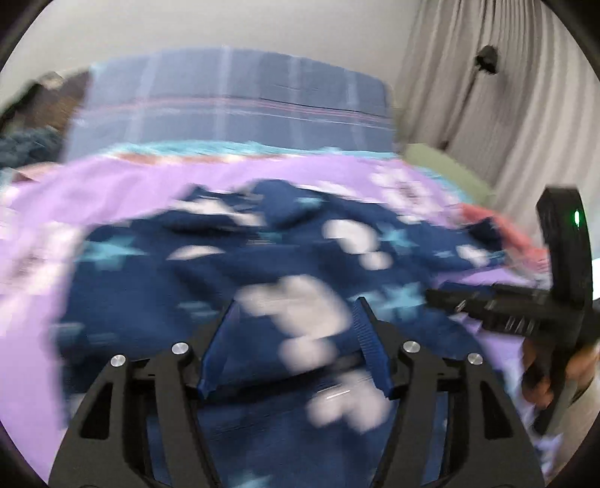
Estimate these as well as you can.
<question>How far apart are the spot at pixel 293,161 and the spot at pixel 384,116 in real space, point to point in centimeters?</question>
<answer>approx 77.0 centimeters</answer>
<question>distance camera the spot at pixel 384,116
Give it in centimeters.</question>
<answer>Roughly 102.0 centimeters.</answer>
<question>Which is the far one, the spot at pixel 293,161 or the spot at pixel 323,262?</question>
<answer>That's the spot at pixel 293,161.</answer>
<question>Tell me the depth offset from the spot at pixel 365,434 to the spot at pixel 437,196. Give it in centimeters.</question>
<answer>It's 57.1 centimeters deeper.</answer>
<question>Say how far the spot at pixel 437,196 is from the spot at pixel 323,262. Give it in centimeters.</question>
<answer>Roughly 66.4 centimeters.</answer>
